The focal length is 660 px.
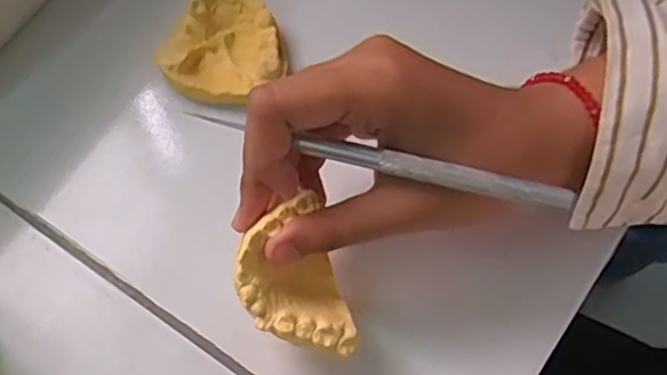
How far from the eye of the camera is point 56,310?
30.0cm

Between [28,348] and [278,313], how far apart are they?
12.7cm

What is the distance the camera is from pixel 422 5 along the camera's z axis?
16.75 inches

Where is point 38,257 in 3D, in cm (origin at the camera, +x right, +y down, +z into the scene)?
(-14.3, 3.4, 31.0)

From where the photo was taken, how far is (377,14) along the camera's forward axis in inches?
17.18

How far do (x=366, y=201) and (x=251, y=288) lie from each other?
56mm

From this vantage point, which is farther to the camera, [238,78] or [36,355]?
[238,78]

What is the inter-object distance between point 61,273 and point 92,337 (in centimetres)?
3.6

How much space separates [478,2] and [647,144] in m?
0.186

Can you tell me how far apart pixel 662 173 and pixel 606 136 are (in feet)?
0.090

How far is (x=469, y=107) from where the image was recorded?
0.242m

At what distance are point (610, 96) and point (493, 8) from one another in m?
0.169

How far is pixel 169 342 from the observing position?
0.958ft

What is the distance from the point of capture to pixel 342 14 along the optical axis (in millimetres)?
442

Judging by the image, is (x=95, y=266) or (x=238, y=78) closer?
(x=95, y=266)

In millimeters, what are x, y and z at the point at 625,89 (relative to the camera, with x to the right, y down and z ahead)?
(105, -34, 254)

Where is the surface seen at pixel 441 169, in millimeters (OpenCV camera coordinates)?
(37, -5, 237)

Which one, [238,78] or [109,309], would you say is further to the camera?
[238,78]

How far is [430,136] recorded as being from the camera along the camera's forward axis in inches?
9.35

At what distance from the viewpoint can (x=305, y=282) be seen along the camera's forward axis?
276 mm

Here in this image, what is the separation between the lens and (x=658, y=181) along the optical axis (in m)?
0.258
